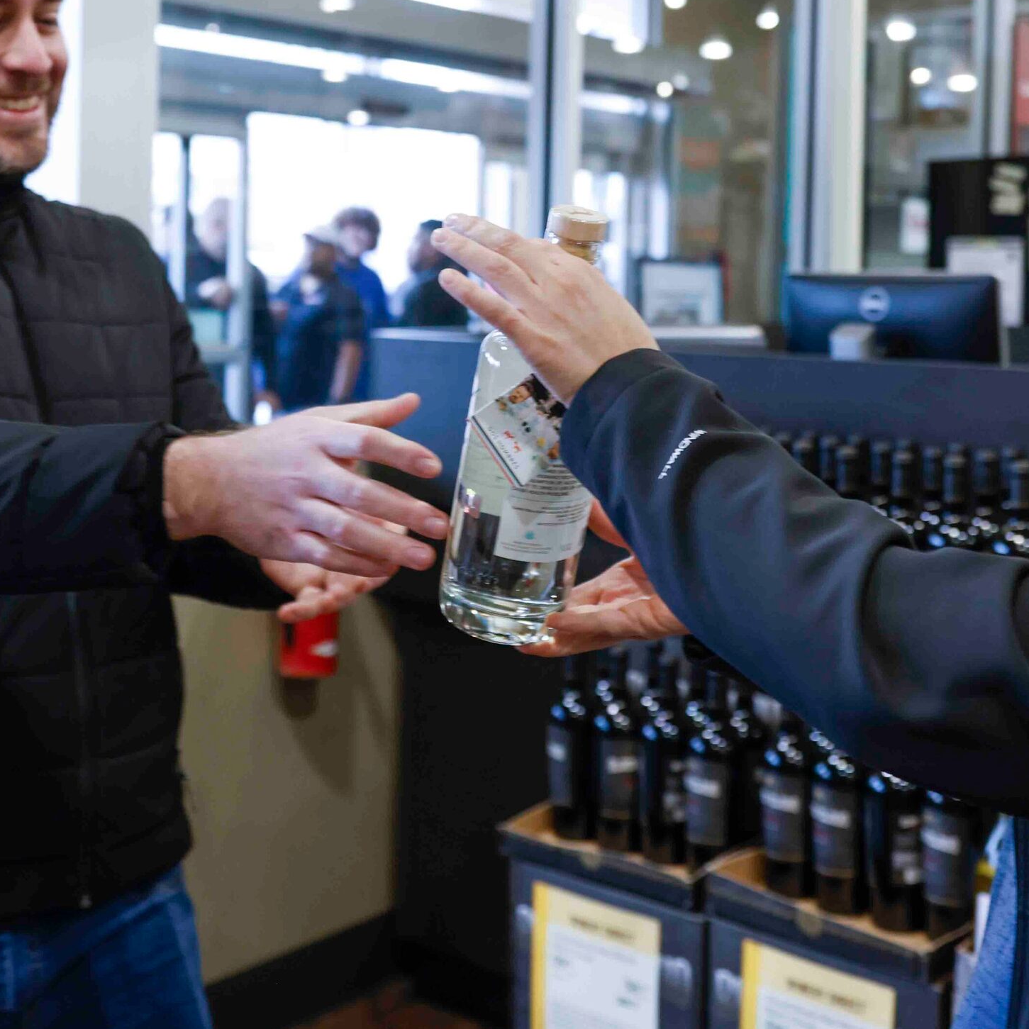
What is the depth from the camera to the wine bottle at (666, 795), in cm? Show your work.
Opposite edges: (667, 707), (663, 863)
True span parallel to the image plane ≈ 25.8 cm
Apparent span = √((667 - 663)² + (863 - 707)²) = 156 px
Focal length ≈ 1460 px
Distance from the camera = focal length · true span / apparent span = 1460 · 25.8 / 156 = 241.5 cm
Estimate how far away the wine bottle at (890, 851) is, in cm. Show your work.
Opposite edges: (893, 776), (895, 930)
True span parallel to the image plane ≈ 22.0 cm
Apparent span = √((895 - 893)² + (930 - 776)²) = 154 px
Distance from the camera = focal length · true span / apparent span = 1460 · 22.0 / 154 = 208.6 cm
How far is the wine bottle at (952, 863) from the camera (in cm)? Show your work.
Opposite edges: (939, 792), (939, 934)
True span parallel to the image plane ≈ 19.6 cm
Apparent span = 934 - 792 = 142 px
Distance from the camera = focal length · true span / apparent span = 1460 · 19.6 / 142 = 201.5 cm
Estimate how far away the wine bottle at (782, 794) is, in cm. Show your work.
Opposite edges: (786, 712), (794, 897)
True span parallel to the image plane ≈ 27.6 cm
Apparent span = √((794 - 786)² + (897 - 712)²) = 185 px
Distance from the camera = focal length · true span / apparent span = 1460 · 27.6 / 185 = 217.8 cm
